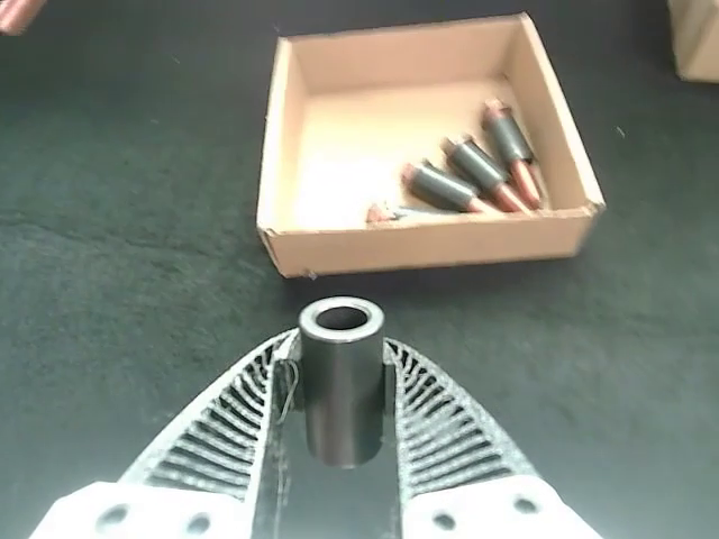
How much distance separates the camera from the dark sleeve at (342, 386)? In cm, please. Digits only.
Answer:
11.5
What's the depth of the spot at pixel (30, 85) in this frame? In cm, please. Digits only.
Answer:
43.3
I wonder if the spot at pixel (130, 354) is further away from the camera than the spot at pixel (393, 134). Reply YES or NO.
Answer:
NO
